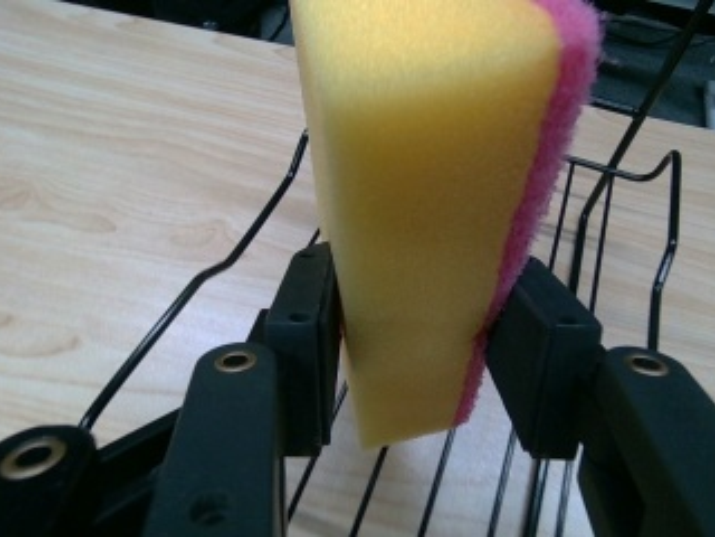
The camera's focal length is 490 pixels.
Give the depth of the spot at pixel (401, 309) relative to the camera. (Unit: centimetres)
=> 7.6cm
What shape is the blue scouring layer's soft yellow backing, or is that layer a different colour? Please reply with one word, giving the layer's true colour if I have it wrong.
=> Pink
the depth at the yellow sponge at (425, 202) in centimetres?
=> 5.7cm
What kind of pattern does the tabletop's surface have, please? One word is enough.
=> Woodgrain
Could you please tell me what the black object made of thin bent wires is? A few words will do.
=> A wire rack
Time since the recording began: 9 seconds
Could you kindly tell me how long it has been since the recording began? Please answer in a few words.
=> 9 seconds
